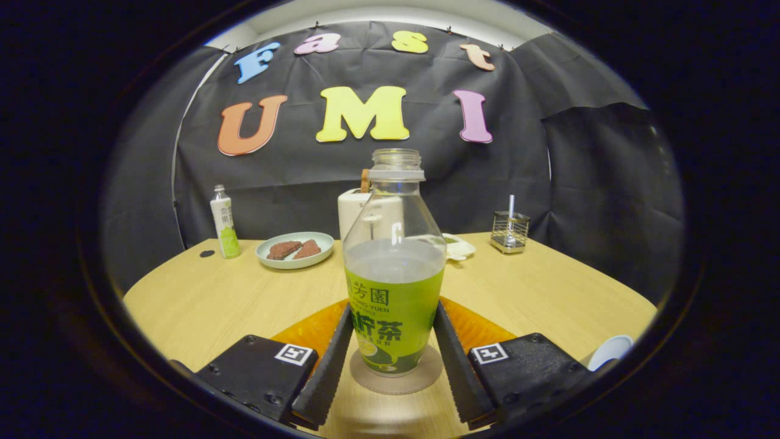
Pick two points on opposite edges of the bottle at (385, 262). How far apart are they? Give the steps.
Actual size ≈ 5.3 cm
Endpoints: (344, 262), (444, 262)
Size in the image = 444 - 344 = 100 px
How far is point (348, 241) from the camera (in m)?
0.106
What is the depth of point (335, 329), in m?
0.094
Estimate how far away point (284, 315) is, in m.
0.206
